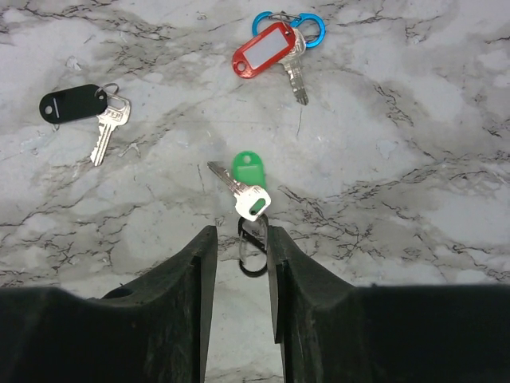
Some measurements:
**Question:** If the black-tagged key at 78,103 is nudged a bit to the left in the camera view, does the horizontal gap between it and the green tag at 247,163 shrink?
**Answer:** No.

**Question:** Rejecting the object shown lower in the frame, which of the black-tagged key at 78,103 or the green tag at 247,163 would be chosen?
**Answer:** The black-tagged key.

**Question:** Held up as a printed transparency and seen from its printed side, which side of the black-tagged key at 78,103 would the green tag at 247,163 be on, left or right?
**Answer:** Right.

